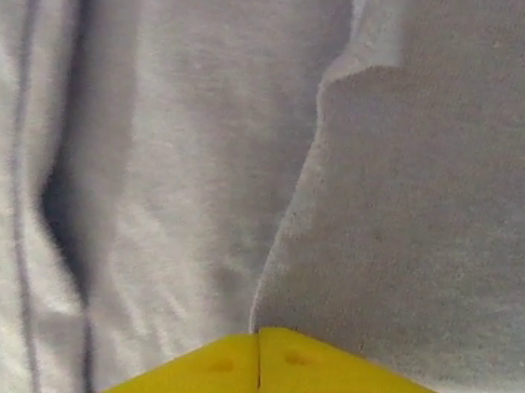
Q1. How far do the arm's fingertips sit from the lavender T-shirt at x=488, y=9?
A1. The lavender T-shirt at x=488, y=9 is located 2.6 inches from the end effector's fingertips.

